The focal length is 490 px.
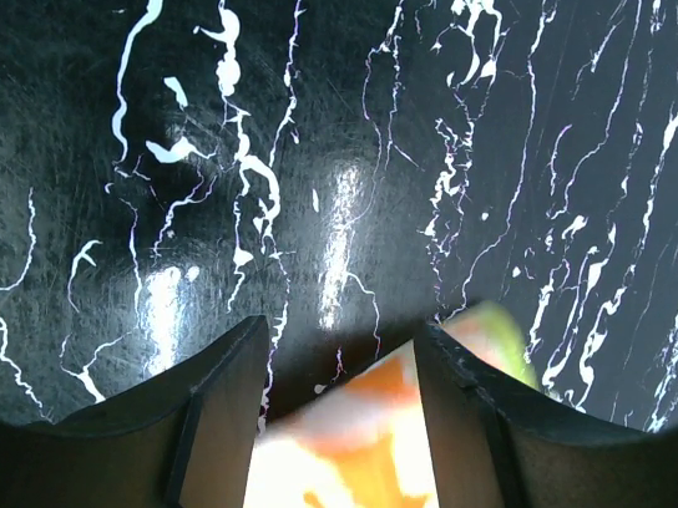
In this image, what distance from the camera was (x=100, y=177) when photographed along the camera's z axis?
0.552 feet

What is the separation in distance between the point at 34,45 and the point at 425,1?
0.487 feet

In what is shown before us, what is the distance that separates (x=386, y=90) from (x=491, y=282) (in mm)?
130

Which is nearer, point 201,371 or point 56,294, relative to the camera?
point 201,371

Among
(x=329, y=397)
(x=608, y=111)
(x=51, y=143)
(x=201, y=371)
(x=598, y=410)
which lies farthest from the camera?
(x=598, y=410)

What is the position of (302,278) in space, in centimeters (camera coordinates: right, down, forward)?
(-1.6, 1.1, 21.8)

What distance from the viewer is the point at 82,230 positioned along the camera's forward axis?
0.17 meters

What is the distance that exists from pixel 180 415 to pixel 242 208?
0.13 metres

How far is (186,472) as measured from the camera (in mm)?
76

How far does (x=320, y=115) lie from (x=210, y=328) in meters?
0.10

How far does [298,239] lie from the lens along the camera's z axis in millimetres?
212

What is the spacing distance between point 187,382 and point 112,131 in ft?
0.37

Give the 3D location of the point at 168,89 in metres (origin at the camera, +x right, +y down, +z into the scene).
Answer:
(-0.059, -0.057, 0.170)

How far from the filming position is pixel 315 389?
0.789 feet

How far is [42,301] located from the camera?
170 millimetres

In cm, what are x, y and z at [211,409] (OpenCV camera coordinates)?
(-2.3, 2.9, 8.9)

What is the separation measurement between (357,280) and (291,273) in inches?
1.38

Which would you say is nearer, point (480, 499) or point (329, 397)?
point (480, 499)

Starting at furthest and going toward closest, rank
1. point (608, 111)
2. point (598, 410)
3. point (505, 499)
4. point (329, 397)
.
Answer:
point (598, 410)
point (608, 111)
point (329, 397)
point (505, 499)

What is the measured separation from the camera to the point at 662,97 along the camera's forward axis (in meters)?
0.31

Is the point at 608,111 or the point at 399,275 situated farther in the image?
the point at 608,111

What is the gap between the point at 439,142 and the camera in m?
0.23

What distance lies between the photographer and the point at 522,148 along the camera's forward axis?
261 millimetres
